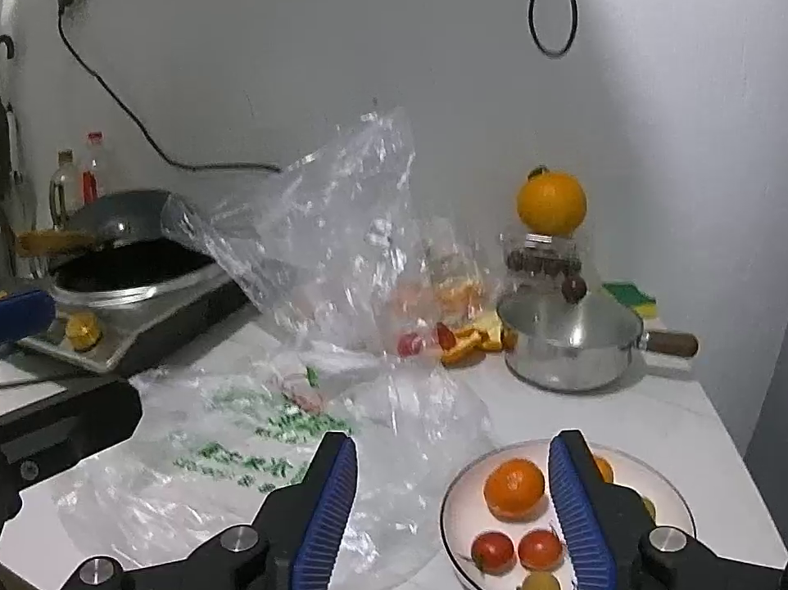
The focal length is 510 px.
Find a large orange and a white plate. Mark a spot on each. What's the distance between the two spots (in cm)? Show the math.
Large orange: pixel (552, 201), depth ≈ 64.3 cm
White plate: pixel (466, 515), depth ≈ 33.7 cm
Offset in the image plane ≈ 31.3 cm
Depth offset = 64.3 − 33.7 = 30.6 cm
Total distance = √(offset in the image plane² + depth offset²) = √(31.3² + 30.6²) = 43.8 cm
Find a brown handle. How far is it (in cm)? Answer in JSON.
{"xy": [662, 341], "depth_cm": 52.4}
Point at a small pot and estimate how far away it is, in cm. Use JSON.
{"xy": [548, 353], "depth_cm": 50.8}
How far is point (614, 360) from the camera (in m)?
0.503
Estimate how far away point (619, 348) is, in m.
0.497
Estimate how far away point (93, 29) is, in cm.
73.9
